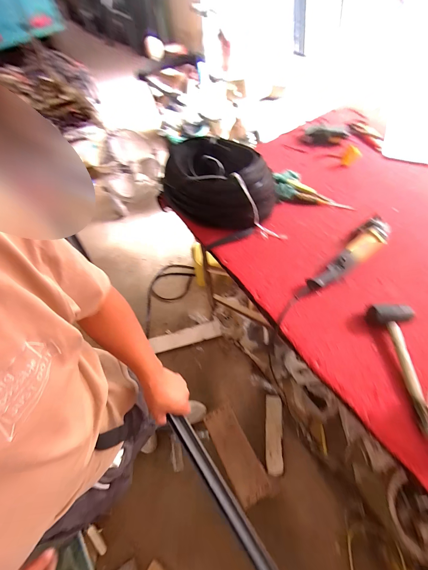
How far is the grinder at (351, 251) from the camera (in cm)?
71.1
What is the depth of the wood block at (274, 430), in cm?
116.2
